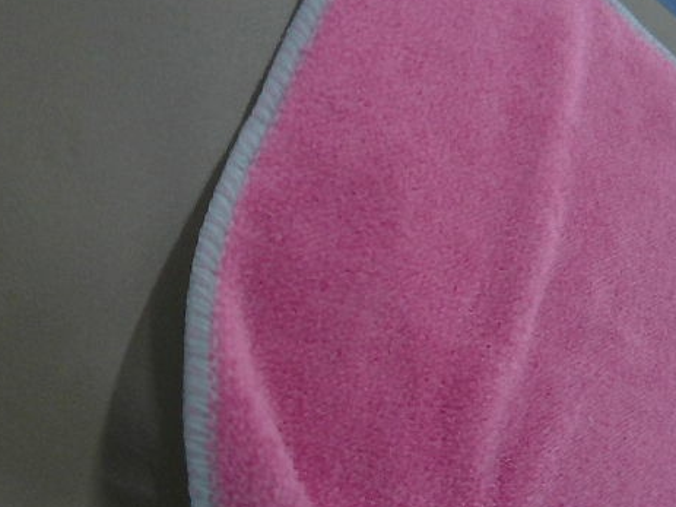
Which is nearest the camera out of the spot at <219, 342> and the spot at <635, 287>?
spot at <219, 342>

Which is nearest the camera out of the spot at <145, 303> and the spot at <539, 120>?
spot at <145, 303>

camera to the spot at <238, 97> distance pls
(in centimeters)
18.4

